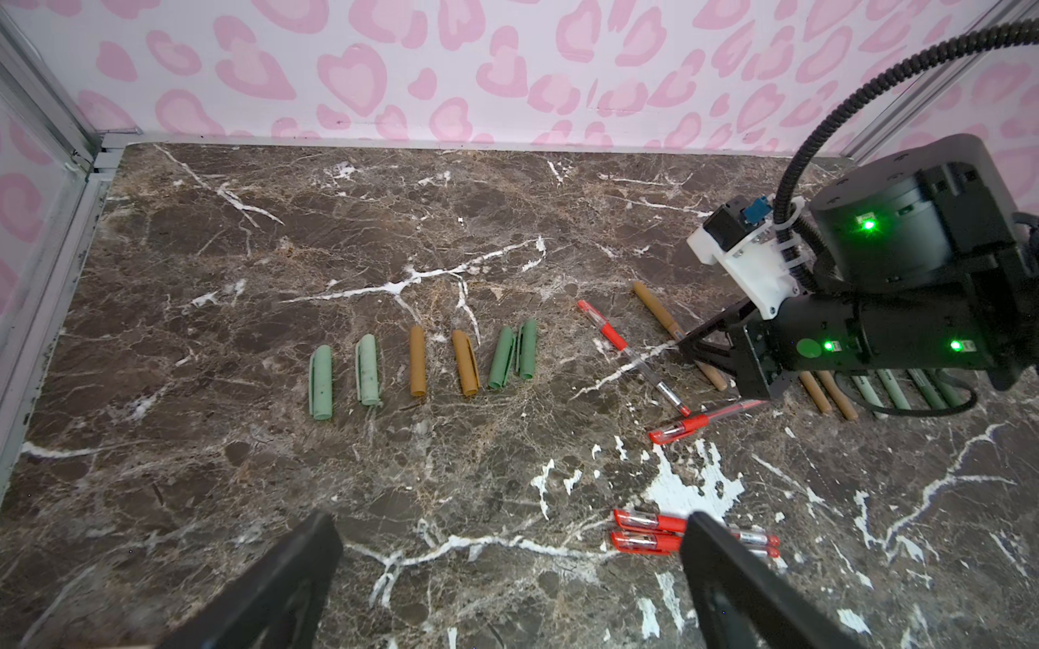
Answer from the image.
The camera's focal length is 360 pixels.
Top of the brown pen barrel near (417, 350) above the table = 0.7in
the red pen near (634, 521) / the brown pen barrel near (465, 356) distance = 7.5in
